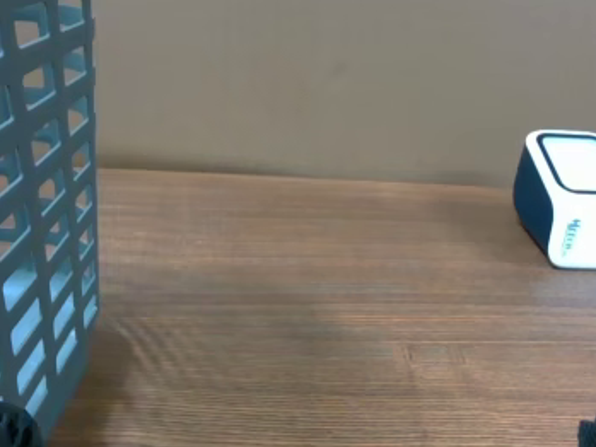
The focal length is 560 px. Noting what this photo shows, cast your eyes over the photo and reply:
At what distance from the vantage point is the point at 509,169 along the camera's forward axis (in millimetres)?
632

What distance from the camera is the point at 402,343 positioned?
38.2 cm

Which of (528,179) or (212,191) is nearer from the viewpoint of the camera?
(528,179)

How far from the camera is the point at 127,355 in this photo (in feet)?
1.179

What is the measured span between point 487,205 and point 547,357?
24.0cm

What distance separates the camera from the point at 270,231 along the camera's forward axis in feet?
1.689

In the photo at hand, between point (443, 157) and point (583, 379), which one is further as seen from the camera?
point (443, 157)

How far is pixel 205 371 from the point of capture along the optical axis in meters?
0.350

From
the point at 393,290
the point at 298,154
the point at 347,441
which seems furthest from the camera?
the point at 298,154

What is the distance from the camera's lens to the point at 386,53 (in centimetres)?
57.3

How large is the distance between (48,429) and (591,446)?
0.939 feet

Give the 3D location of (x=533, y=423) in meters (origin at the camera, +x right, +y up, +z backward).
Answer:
(0.141, -0.120, -0.322)

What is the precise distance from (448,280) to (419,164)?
0.210 meters

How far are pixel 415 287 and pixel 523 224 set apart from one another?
162mm

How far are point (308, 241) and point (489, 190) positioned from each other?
245 mm

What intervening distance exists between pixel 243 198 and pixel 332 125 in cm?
13.1

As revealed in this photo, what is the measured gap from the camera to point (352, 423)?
0.316 metres

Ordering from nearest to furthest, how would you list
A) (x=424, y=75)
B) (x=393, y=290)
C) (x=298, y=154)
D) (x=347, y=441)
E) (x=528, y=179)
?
(x=347, y=441), (x=393, y=290), (x=528, y=179), (x=424, y=75), (x=298, y=154)

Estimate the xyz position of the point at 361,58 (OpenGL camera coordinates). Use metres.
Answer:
(0.065, 0.170, -0.577)

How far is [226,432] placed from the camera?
30.8 cm

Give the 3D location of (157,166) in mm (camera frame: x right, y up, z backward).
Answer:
(-159, 65, -638)

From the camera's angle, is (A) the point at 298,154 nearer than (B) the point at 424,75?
No

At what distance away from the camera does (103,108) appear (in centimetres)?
60.7
